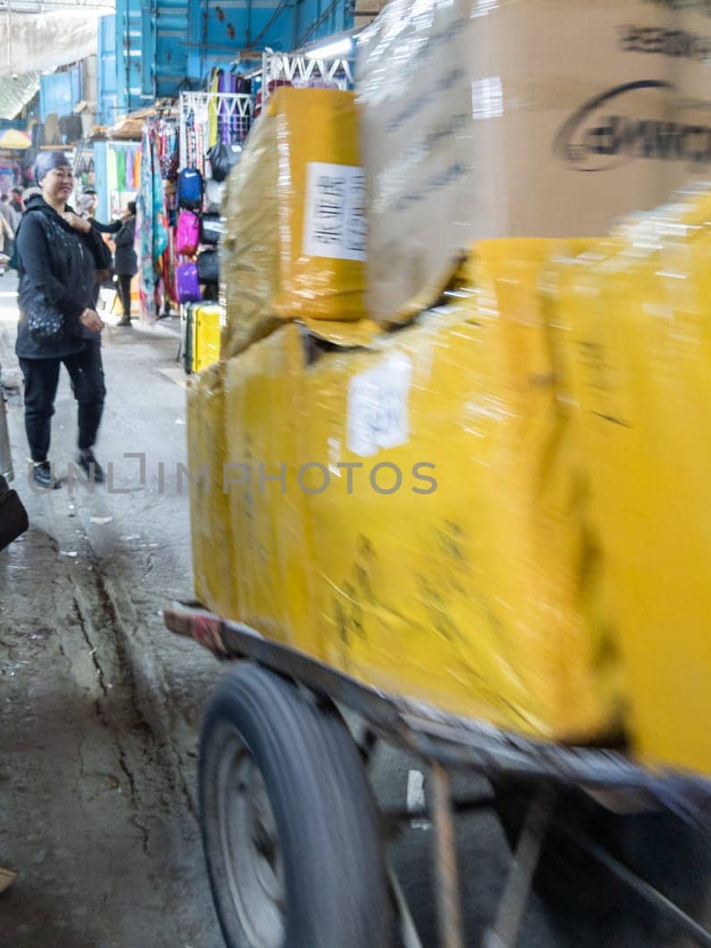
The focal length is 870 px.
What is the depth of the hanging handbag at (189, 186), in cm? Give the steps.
Edge pixels: (189, 167), (189, 209)
Actual span ≈ 36.4 cm
Span in pixels = 209 - 167 = 42 px
Depth = focal length · actual span / span in pixels = 870 · 36.4 / 42 = 754.0 cm
